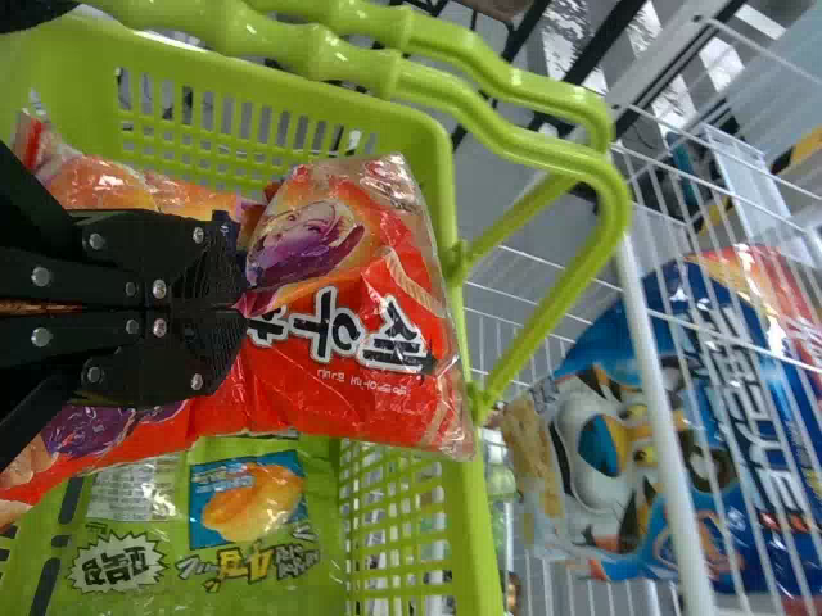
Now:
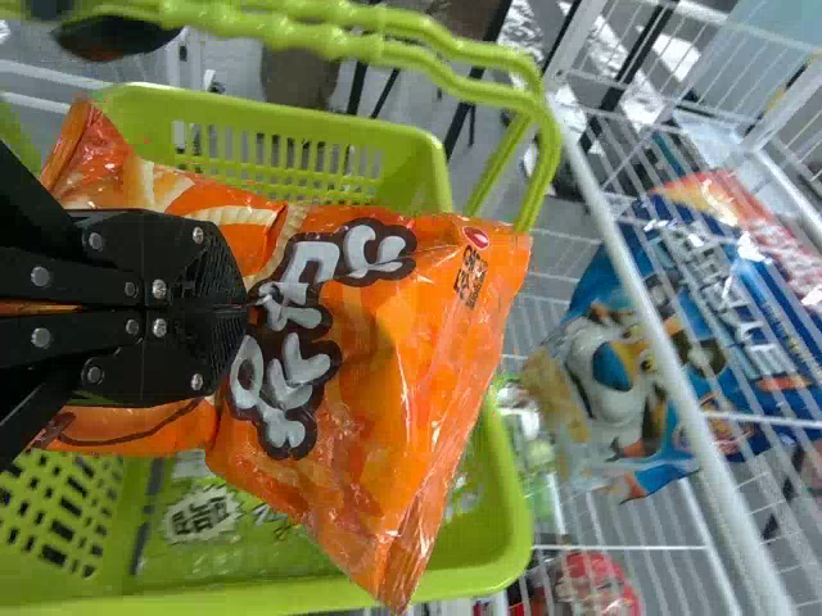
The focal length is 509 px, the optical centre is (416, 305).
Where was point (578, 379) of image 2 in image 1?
[562, 446]
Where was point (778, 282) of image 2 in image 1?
[811, 400]
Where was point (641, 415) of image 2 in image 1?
[624, 509]
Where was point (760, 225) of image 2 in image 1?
[802, 325]
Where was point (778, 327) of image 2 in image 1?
[801, 455]
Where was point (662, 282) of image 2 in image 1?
[680, 368]
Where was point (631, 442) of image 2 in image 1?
[606, 533]
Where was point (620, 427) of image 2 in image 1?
[598, 515]
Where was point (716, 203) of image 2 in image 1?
[756, 289]
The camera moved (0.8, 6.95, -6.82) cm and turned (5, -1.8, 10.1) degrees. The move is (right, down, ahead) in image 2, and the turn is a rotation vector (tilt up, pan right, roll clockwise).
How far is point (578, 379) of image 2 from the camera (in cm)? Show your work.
Same point in image 1: (562, 446)
Lens distortion: small
Without the rotation = (562, 446) rotated by (-5, 1.8, -10.1) degrees = (611, 466)
Parallax in y = 466 - 379 = 87 px
Pixels from centre = 466 - 305 = 161 px
Depth = (focal length * move down - pixels from centre * move ahead) / parallax = (509 * 6.95 - 161 * (-6.82)) / 87 = (3537.55 - (-1098.02)) / 87 = 4635.57 / 87 = 53.3 cm
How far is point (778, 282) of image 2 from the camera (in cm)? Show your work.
Same point in image 1: (811, 400)
Lens distortion: small
Without the rotation = (811, 400) rotated by (-5, 1.8, -10.1) degrees = (858, 374)
Parallax in y = 374 - 282 = 92 px
Pixels from centre = 374 - 305 = 69 px
Depth = (focal length * move down - pixels from centre * move ahead) / parallax = (509 * 6.95 - 69 * (-6.82)) / 92 = (3537.55 - (-470.58)) / 92 = 4008.13 / 92 = 43.6 cm
